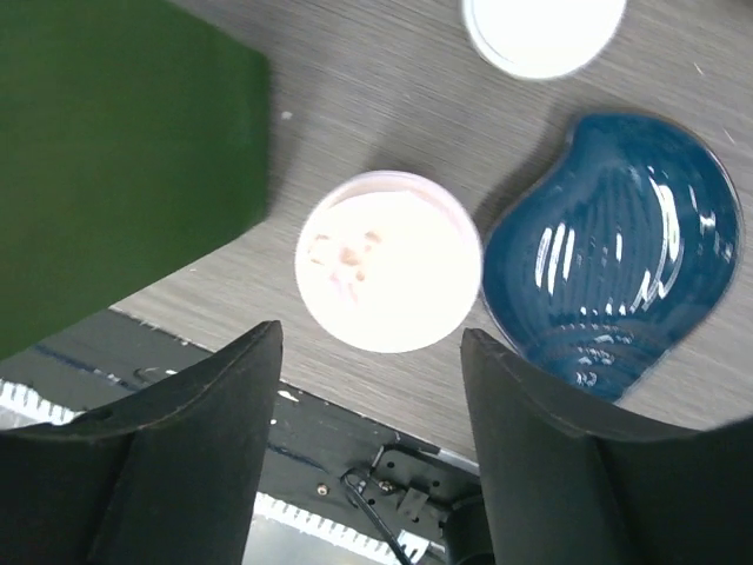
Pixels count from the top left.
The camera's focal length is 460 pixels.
Input: Is the target, the white lid @ (534, 40), left or right of where the fingers are?
Output: Right.
Input: Looking at the image, how far left or right of the fingertips is the blue dish @ (615, 256)? Report lengths in cm.
Output: Right 16.4 cm.
Input: Which way to the green bag @ (134, 108) from the tool tip, left or right?
Output: Left.
